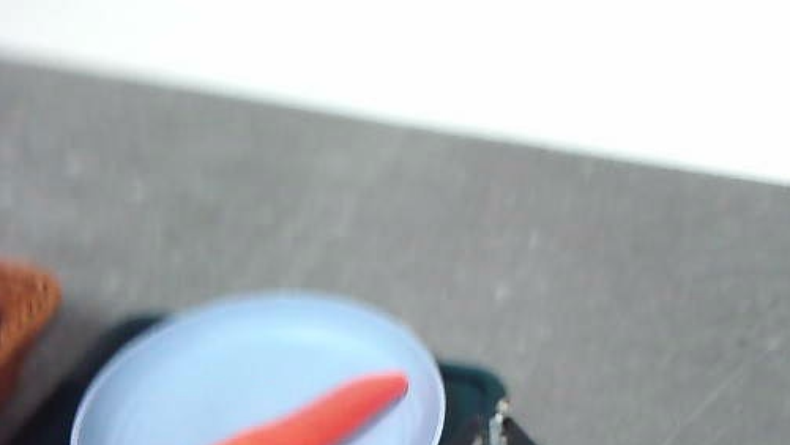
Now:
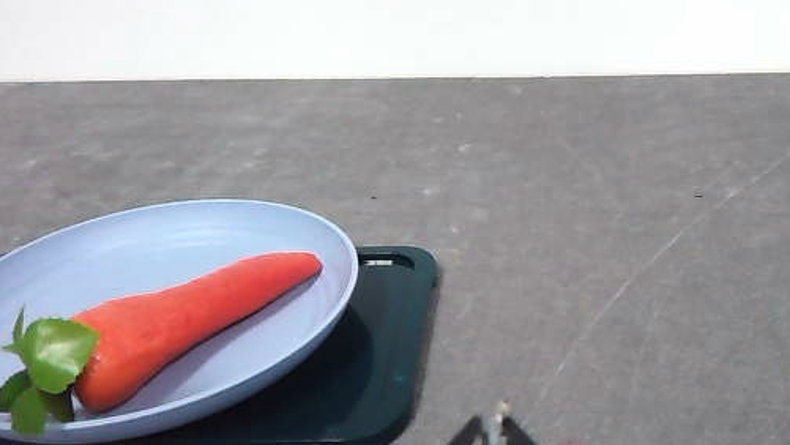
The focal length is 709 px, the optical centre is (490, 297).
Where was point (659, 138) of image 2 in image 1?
[714, 261]
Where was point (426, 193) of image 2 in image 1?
[498, 296]
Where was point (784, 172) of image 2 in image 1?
out of view
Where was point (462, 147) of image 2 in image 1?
[533, 241]
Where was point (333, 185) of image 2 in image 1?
[414, 270]
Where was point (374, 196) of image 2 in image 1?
[451, 291]
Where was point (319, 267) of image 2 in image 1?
[406, 387]
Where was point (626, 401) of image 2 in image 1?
out of view
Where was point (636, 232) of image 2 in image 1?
[682, 379]
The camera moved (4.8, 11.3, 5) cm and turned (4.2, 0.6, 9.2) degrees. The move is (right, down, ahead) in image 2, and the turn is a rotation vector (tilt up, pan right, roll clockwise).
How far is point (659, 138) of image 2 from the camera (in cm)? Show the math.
In image 1: (714, 261)
Lens distortion: small
Corrected for the turn = (714, 261) rotated by (-4.2, -0.6, -9.2) degrees = (701, 278)
Shift in y = 278 - 138 = 140 px
Pixels from centre = 278 - 297 = -19 px
Depth = (focal length × move down - pixels from centre × move ahead) / shift = (709 × 11.3 - (-19) × 5) / 140 = (8011.7 - (-95)) / 140 = 8106.7 / 140 = 57.9 cm
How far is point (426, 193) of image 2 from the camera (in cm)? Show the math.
In image 1: (498, 296)
Lens distortion: small
Corrected for the turn = (498, 296) rotated by (-4.2, -0.6, -9.2) degrees = (495, 347)
Shift in y = 347 - 193 = 154 px
Pixels from centre = 347 - 297 = 50 px
Depth = (focal length × move down - pixels from centre × move ahead) / shift = (709 × 11.3 - 50 × 5) / 154 = (8011.7 - 250) / 154 = 7761.7 / 154 = 50.4 cm
